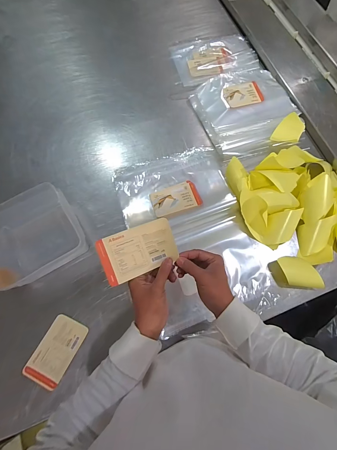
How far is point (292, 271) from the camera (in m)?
0.587
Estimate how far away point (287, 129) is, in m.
0.766
